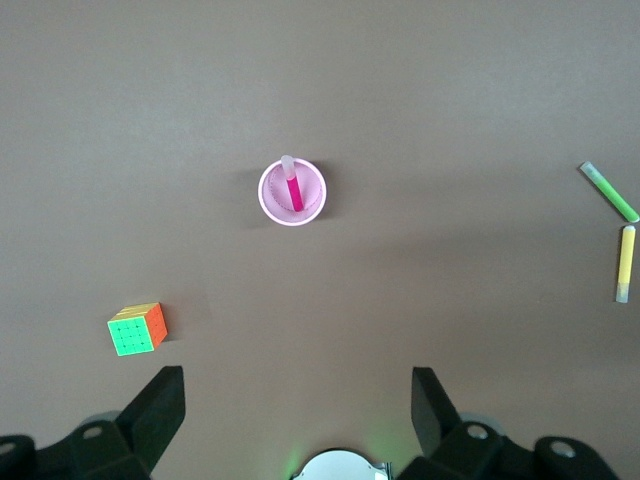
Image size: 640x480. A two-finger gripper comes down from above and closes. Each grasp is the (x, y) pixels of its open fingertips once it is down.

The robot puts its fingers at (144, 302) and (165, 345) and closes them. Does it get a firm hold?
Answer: Yes

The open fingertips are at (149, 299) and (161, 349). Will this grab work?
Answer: Yes

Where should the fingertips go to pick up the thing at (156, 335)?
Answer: [[144, 302], [159, 347]]

